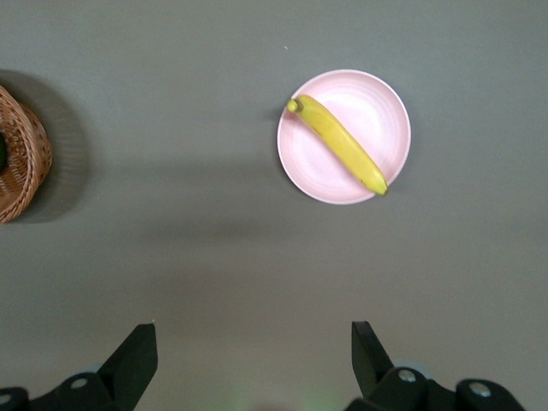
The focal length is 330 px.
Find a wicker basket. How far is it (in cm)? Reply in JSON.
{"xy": [20, 175], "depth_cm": 54.5}
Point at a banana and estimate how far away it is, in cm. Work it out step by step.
Location: (311, 111)
Opposite edges: (295, 98), (387, 189)
Size in pixels = √((387 - 295)² + (189 - 98)²) = 129 px
Actual size ≈ 18.7 cm
Distance from the camera = focal length × actual size / size in pixels = 330 × 18.7 / 129 = 47.8 cm
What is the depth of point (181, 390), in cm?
65.3
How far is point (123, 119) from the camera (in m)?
0.529
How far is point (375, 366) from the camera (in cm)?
11.3
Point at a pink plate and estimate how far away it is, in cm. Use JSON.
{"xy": [364, 103], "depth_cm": 49.4}
